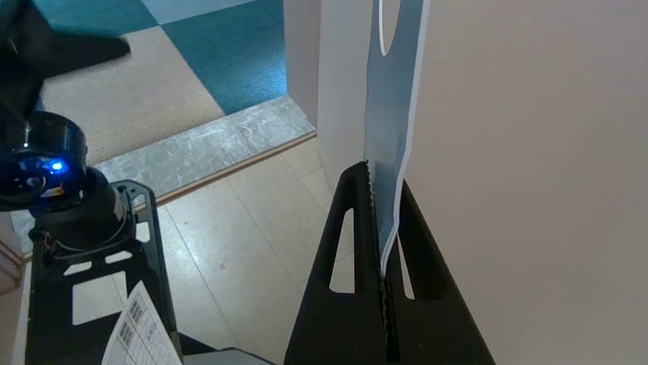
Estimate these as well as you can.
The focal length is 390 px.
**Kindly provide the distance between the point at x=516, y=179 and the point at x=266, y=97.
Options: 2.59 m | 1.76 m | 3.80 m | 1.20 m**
1.20 m

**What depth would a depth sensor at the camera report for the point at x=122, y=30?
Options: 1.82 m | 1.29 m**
1.82 m

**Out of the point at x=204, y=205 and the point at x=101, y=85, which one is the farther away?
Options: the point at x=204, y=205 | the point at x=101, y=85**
the point at x=101, y=85

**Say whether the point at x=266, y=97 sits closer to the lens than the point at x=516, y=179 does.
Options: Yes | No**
No

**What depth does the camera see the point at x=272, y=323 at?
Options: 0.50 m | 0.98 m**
0.98 m

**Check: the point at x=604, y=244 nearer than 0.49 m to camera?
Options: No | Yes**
Yes

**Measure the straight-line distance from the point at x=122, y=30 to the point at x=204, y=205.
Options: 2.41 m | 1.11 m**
1.11 m

